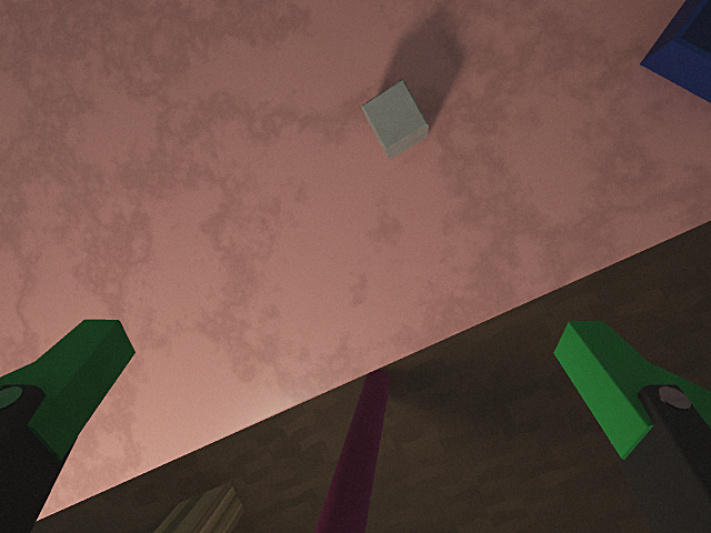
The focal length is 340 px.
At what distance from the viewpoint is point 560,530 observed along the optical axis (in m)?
1.201

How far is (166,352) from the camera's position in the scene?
345 millimetres

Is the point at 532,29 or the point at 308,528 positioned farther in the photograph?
the point at 308,528

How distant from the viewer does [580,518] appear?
118.5 centimetres

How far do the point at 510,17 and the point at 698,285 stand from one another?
124.0 centimetres

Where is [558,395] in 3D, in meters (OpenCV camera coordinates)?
(0.679, 0.433, 1.153)

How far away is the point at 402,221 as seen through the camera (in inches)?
11.46

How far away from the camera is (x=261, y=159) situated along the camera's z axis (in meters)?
0.306

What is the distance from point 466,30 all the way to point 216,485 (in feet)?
5.664

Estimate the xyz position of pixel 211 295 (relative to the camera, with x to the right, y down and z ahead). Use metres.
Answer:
(-0.138, 0.028, 0.330)

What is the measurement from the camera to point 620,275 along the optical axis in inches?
42.57

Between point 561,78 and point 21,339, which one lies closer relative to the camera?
point 561,78

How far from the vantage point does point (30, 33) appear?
33.2cm

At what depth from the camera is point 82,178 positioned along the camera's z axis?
340mm

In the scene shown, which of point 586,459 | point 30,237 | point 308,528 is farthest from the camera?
point 308,528

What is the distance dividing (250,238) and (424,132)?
0.578ft

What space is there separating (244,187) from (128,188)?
0.397 feet
